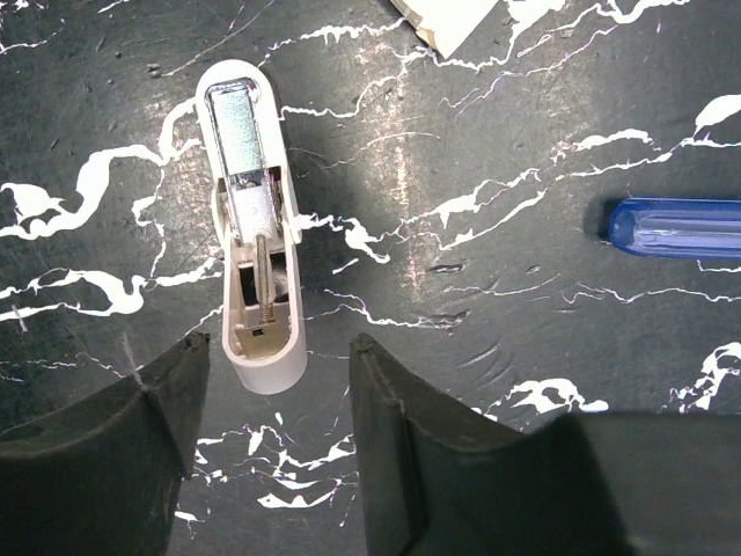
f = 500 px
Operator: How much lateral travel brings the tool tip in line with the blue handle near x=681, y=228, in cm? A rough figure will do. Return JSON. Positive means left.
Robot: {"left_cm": -14}
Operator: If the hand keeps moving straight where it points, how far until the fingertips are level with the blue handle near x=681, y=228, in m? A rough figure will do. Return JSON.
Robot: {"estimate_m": 0.04}
